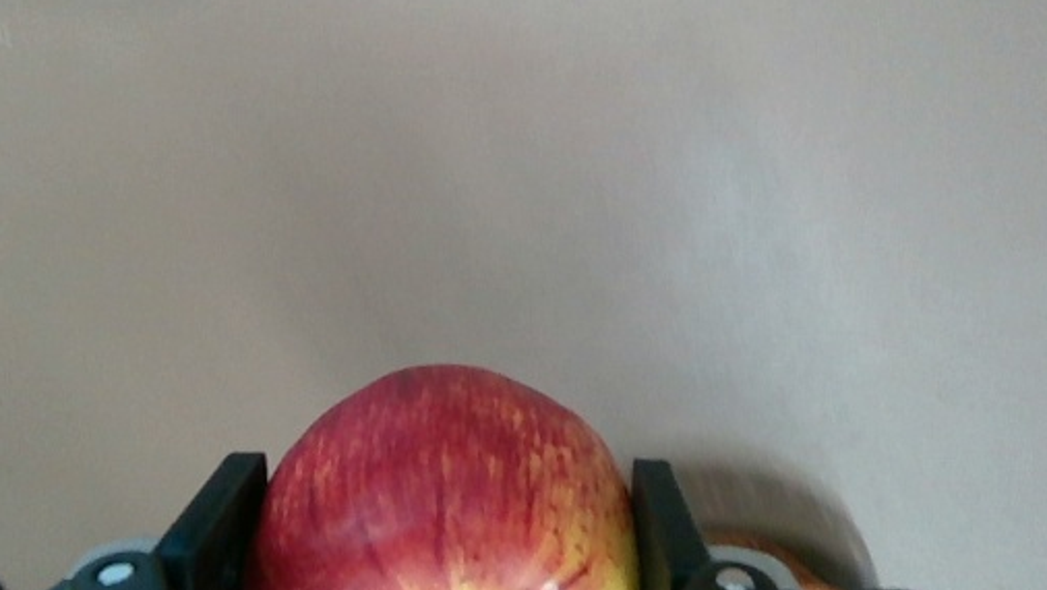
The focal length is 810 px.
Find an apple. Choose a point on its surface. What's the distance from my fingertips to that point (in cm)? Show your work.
Where the fingertips would meet: at (448, 519), depth ≈ 16.4 cm
Apple: at (443, 549), depth ≈ 11.7 cm
Ahead = object depth - fingertip depth = 11.7 - 16.4 = -4.7 cm
Right of the fingertips ≈ 0.2 cm
Down from the fingertips ≈ -1.3 cm
Straight-line distance = sqrt(ahead^2 + right^2 + down^2) = sqrt((-4.7)^2 + 0.2^2 + (-1.3)^2) = 4.9 cm
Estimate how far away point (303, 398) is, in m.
0.476
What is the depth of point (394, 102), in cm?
40.0
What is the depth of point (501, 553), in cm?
11.8
